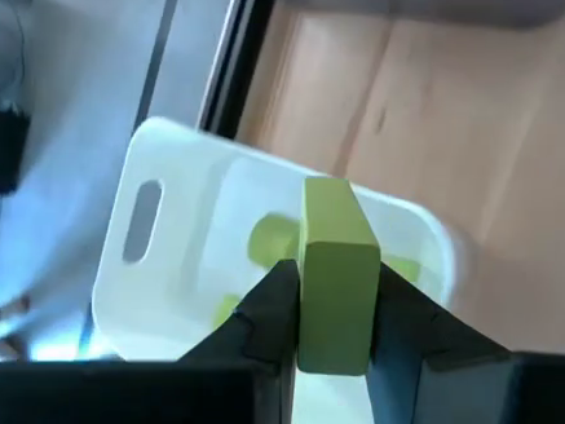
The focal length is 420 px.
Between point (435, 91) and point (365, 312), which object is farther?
point (435, 91)

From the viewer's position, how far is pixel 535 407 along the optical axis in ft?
0.126

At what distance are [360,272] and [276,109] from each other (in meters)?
0.226

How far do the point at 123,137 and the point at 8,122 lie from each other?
102.8 centimetres

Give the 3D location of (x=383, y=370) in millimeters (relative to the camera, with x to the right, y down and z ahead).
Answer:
(18, 29, 76)

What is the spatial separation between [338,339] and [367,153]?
18.0 cm

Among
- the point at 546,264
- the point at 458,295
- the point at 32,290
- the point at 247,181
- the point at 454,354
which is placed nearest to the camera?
the point at 454,354

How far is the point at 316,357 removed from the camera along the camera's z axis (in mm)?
82

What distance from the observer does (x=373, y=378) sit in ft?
0.268

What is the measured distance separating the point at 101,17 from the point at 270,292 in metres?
2.249

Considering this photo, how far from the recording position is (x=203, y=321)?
309mm

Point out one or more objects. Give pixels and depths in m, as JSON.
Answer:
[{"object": "light green block", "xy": [335, 275], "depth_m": 0.078}]

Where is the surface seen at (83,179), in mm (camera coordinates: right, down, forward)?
(-927, -154, 1956)

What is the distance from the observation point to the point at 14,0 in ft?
7.963

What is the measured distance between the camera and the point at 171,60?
1633 millimetres

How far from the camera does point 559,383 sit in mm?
36

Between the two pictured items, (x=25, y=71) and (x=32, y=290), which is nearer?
(x=32, y=290)

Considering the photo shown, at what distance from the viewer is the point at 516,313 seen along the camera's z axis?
0.197 m
